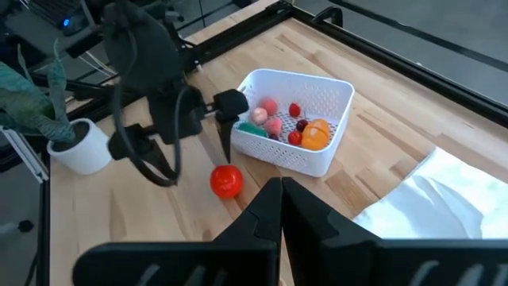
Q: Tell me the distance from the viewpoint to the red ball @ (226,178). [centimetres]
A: 40.6 centimetres
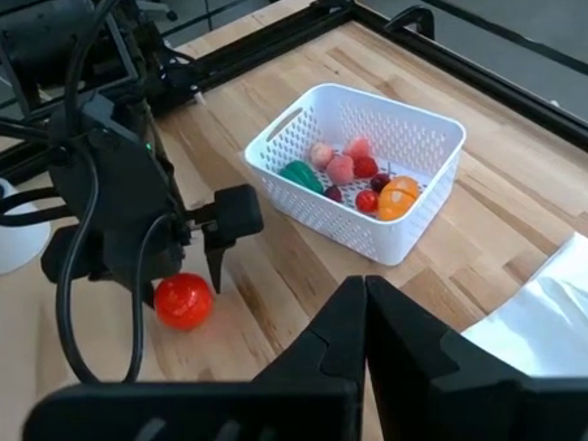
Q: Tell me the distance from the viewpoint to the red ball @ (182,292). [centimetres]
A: 39.4 centimetres
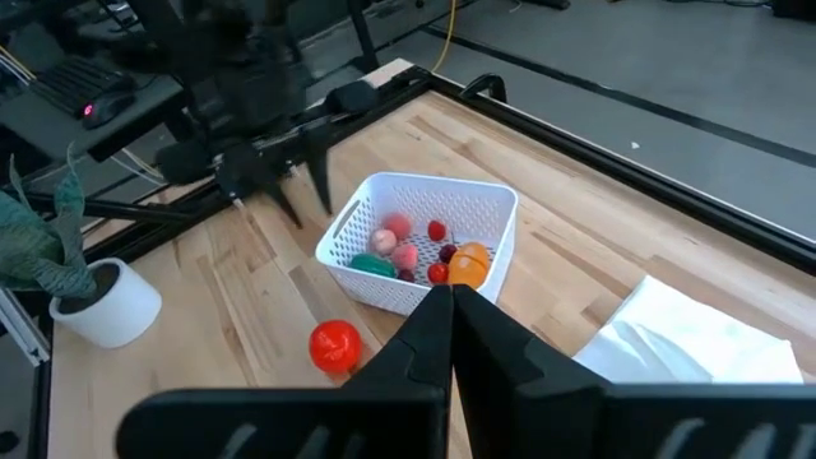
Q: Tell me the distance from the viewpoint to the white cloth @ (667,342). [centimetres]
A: 34.4 centimetres
